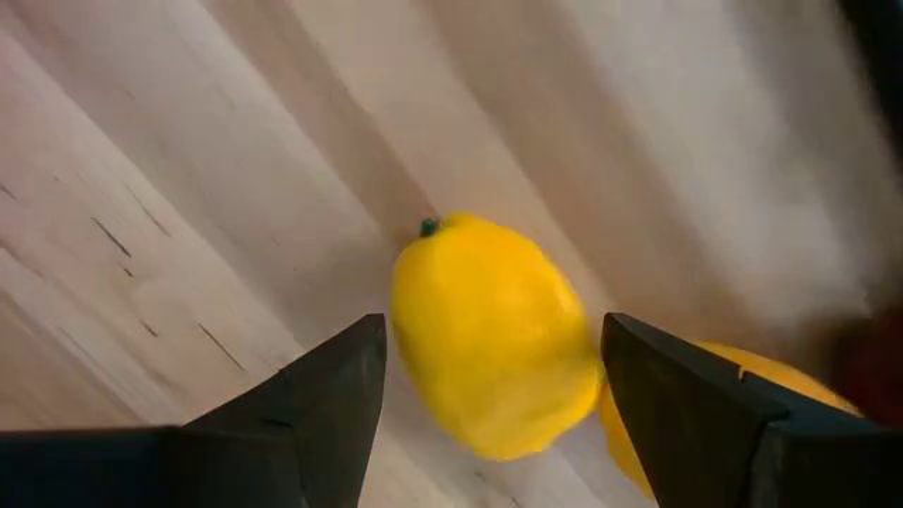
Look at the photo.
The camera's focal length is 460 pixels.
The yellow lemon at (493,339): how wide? ~0.044 m
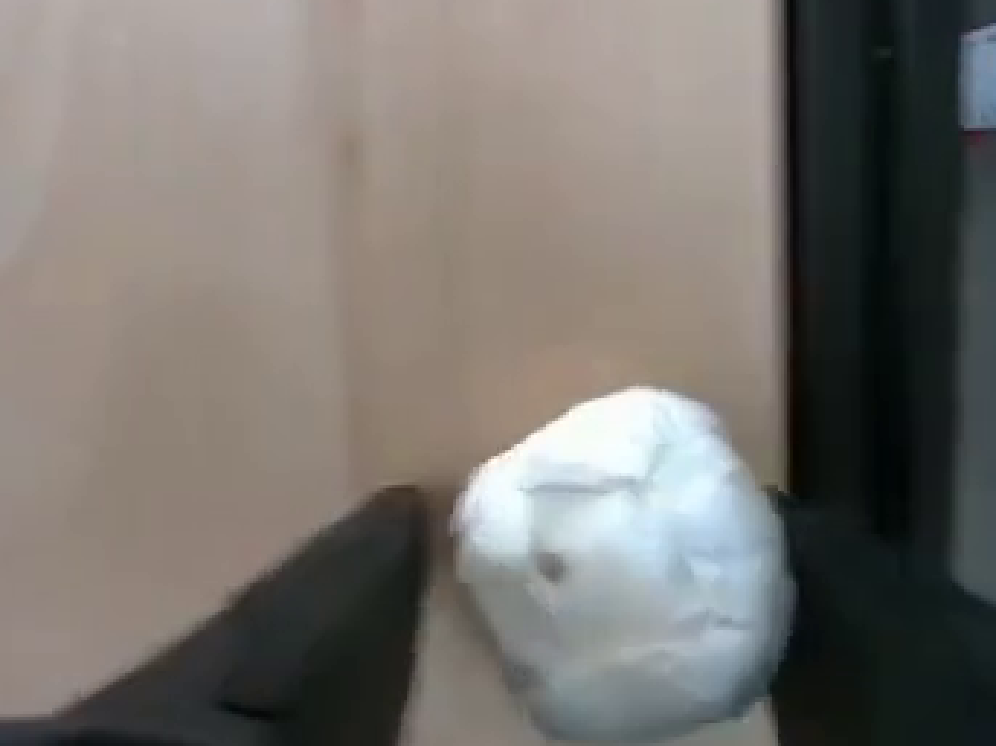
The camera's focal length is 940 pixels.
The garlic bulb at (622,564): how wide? ~0.031 m
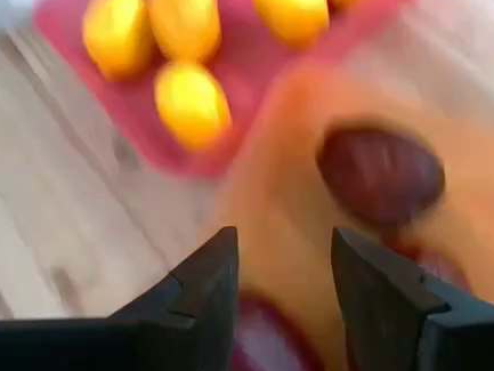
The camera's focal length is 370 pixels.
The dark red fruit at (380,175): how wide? ~0.068 m
